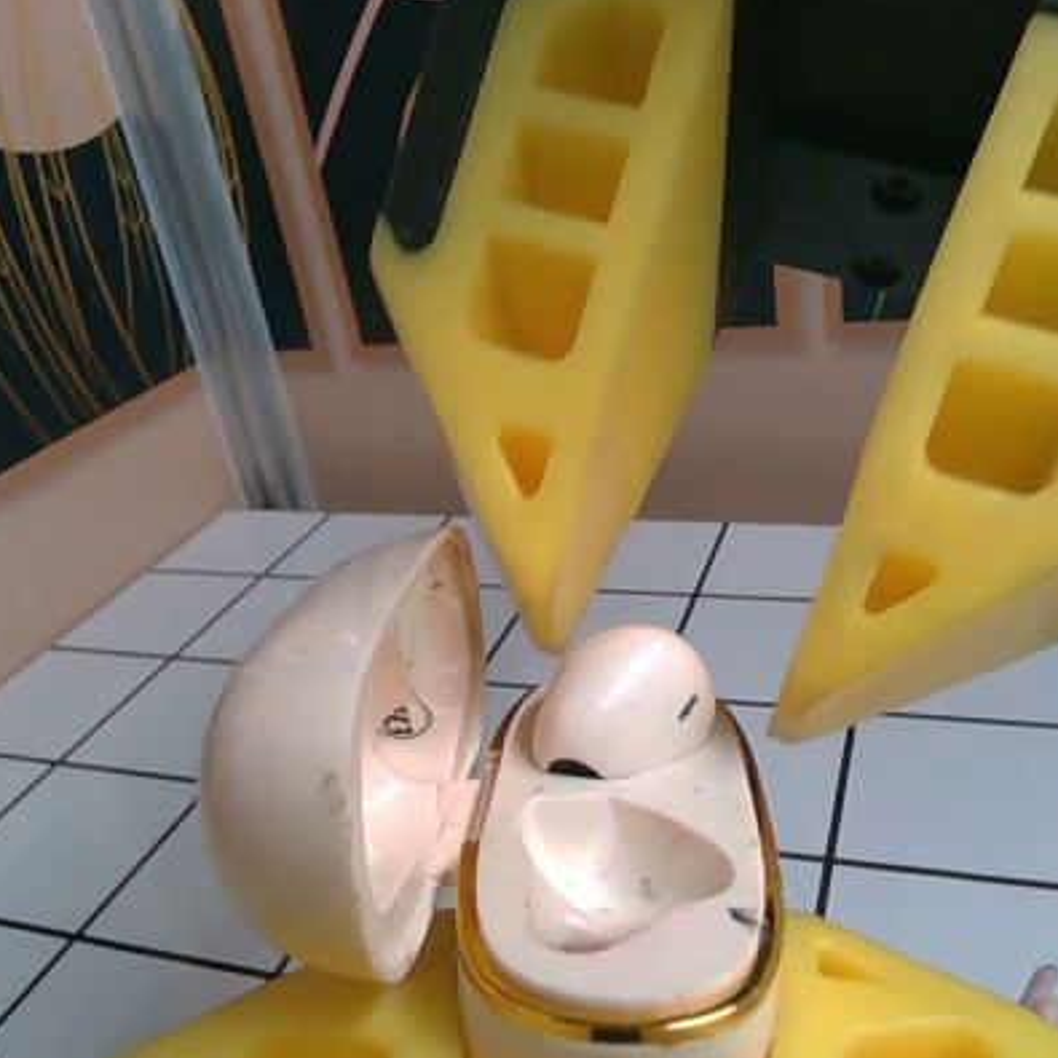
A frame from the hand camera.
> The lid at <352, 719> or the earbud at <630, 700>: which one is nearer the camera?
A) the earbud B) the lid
B
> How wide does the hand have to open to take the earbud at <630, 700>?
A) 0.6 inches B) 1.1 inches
A
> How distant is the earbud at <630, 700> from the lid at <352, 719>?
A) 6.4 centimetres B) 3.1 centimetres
B
